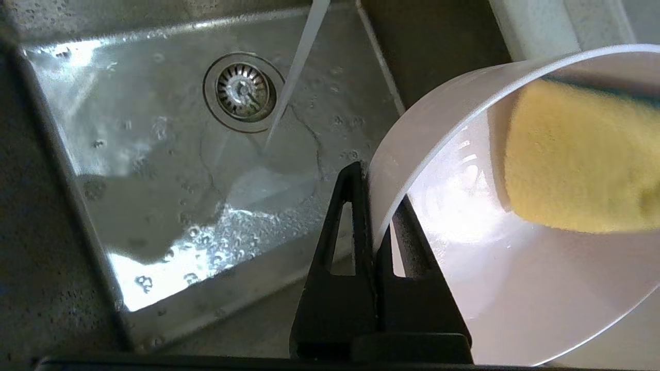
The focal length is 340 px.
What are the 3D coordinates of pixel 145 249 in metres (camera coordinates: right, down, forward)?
(-0.226, 0.075, 0.405)

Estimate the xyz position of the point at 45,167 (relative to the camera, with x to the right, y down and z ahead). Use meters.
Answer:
(-0.303, -0.021, 0.351)

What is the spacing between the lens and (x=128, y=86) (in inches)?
16.71

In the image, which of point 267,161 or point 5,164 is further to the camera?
point 267,161

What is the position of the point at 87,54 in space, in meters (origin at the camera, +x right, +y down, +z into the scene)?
(-0.301, -0.165, 0.411)

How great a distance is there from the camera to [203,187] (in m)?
0.441

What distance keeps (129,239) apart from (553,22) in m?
0.573

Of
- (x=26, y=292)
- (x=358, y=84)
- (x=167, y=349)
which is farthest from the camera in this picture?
(x=358, y=84)

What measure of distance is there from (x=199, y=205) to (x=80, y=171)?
138mm

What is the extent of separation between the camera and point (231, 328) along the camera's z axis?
392 millimetres

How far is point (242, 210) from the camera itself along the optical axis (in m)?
0.453

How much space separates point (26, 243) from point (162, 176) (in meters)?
0.174

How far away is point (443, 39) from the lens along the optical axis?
0.458 metres

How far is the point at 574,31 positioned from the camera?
413 mm

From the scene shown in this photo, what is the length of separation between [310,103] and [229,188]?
17.5 centimetres

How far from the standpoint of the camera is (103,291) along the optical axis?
1.224ft

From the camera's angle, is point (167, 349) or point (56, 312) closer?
point (56, 312)

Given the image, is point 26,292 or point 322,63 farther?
point 322,63

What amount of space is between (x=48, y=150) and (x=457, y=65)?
1.675 ft

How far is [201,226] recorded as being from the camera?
0.432m

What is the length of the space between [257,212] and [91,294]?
0.203 m

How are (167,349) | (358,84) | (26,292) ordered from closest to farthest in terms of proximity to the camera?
(26,292) → (167,349) → (358,84)

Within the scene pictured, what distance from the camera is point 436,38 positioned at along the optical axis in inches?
18.31
